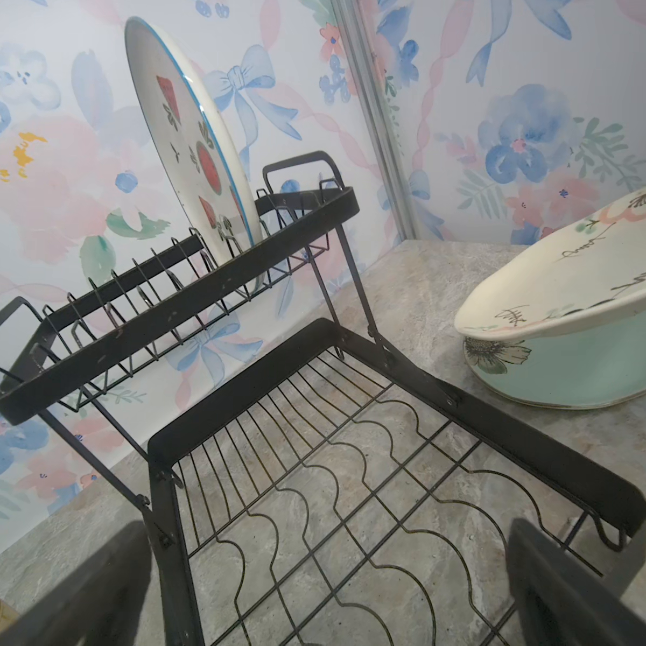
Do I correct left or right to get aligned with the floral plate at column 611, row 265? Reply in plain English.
In this image, the floral plate at column 611, row 265 sits on the gripper's right.
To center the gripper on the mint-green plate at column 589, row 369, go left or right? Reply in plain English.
Compared with the jaws, the mint-green plate at column 589, row 369 is off to the right.
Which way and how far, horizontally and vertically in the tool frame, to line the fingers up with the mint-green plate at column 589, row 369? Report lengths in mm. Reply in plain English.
Aligning the claw with the mint-green plate at column 589, row 369 in the tool frame takes 267mm to the right and 107mm down.
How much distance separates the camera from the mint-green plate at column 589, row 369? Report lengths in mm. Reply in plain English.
The image puts the mint-green plate at column 589, row 369 at a depth of 364mm.
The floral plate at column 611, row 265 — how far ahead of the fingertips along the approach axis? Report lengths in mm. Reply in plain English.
The approach depth from the fingertips to the floral plate at column 611, row 265 is about 191mm.
